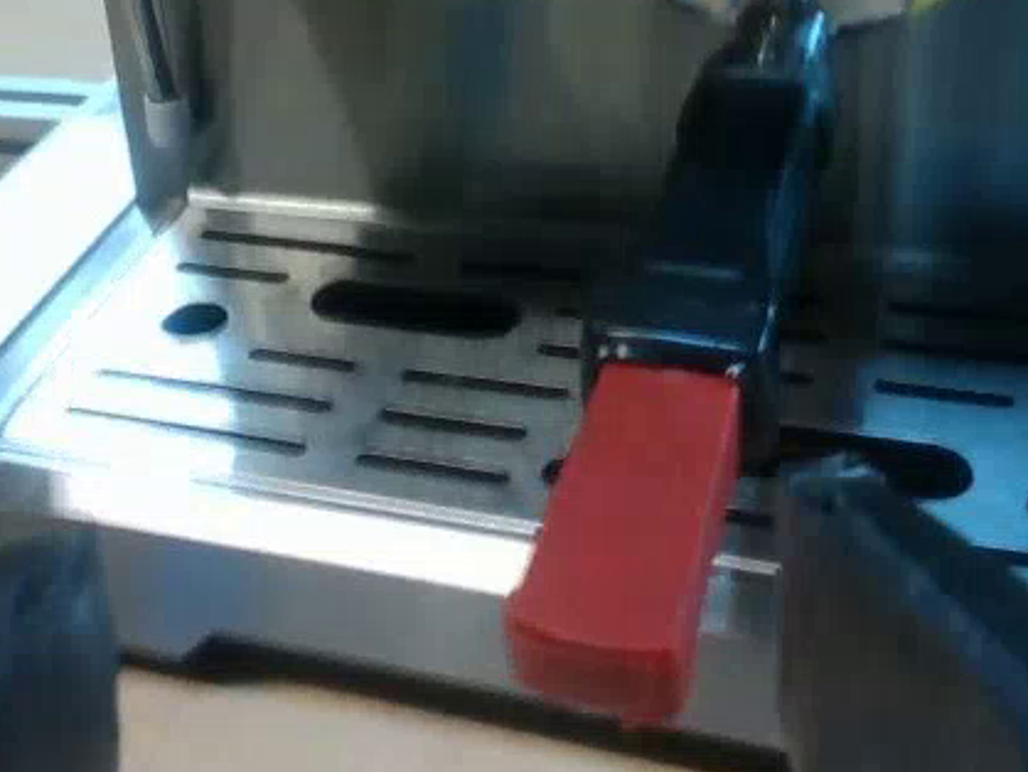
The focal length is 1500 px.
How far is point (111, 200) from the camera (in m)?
0.47
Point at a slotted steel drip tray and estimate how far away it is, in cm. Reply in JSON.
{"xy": [333, 362], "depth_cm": 37.7}
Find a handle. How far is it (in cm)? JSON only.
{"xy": [608, 603], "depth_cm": 17.8}
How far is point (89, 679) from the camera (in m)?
0.11
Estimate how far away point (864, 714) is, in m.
0.10
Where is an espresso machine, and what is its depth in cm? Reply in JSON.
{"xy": [635, 116], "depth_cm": 38.5}
